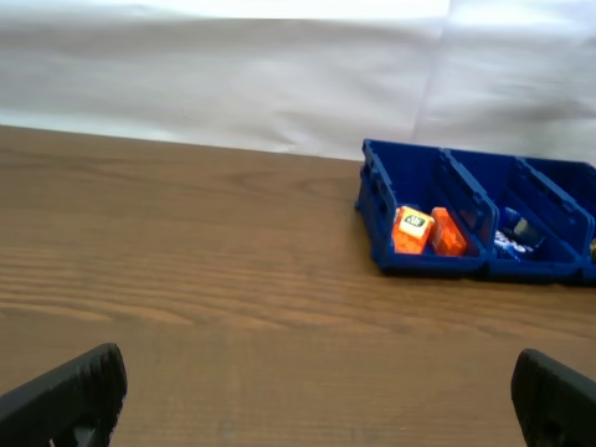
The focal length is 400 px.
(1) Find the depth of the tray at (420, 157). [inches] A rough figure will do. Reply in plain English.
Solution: Estimated at 19 inches.
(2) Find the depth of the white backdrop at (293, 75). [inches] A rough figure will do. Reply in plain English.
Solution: Estimated at 21 inches.
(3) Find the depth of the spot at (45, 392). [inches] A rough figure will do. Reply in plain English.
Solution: Estimated at 3 inches.
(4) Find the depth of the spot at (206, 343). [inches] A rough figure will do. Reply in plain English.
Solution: Estimated at 12 inches.
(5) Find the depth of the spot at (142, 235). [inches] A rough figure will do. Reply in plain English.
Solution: Estimated at 16 inches.
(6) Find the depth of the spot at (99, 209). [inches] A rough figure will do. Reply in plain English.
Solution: Estimated at 17 inches.
